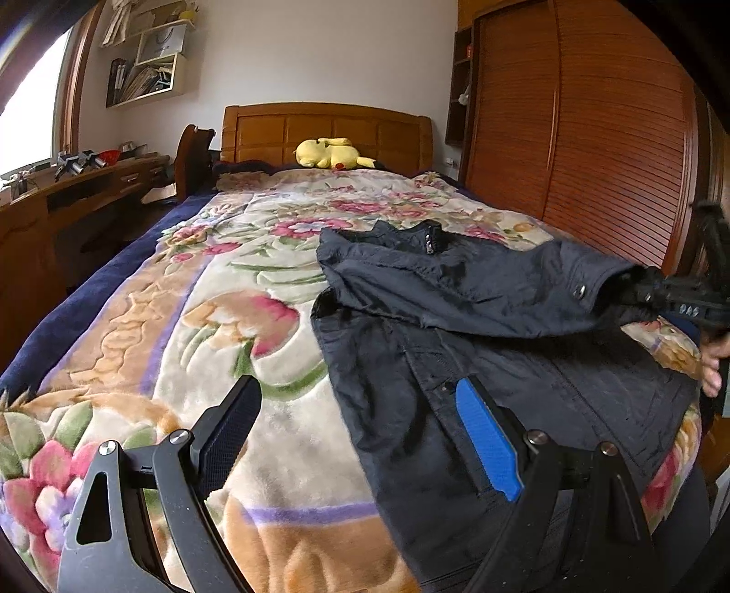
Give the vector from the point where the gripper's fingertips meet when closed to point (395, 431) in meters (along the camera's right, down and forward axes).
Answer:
(0.027, 0.055, 0.056)

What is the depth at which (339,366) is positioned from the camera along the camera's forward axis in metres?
0.250

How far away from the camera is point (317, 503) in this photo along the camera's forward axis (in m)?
0.140

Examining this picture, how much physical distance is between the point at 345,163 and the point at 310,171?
21.4 centimetres

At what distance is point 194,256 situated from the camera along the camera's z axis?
0.468m

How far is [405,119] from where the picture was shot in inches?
61.37

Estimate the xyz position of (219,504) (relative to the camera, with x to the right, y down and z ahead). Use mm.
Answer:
(-87, 124, 126)

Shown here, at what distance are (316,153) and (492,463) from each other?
1.579 metres

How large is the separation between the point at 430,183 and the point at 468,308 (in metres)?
1.415

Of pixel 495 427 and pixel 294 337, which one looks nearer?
pixel 495 427

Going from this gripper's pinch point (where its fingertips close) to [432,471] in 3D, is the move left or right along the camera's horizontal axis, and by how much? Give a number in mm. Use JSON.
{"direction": "right", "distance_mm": 47}

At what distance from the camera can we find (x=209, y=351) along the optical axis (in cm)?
26.1

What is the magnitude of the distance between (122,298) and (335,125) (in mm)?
1610

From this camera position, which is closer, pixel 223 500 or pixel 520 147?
pixel 223 500

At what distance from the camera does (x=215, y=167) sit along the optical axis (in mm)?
1217

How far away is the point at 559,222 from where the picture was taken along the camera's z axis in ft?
2.989

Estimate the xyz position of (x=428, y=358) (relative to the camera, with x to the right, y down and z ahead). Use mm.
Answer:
(71, 53, 274)

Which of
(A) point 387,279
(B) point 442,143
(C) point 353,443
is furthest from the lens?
(B) point 442,143

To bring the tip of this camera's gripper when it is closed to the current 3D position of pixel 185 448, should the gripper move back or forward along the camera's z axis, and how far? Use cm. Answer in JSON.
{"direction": "back", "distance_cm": 6.8}

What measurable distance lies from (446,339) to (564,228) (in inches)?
39.80

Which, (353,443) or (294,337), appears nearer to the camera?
(353,443)

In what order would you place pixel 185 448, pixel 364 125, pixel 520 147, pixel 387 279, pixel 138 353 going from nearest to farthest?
pixel 185 448 → pixel 138 353 → pixel 387 279 → pixel 520 147 → pixel 364 125

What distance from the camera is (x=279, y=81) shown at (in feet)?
4.246

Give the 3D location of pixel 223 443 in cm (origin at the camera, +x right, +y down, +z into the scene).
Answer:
(-4.2, 4.3, 7.3)

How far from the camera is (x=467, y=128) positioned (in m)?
1.357

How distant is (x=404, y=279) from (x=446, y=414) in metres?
0.197

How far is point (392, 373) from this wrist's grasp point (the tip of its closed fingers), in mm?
127
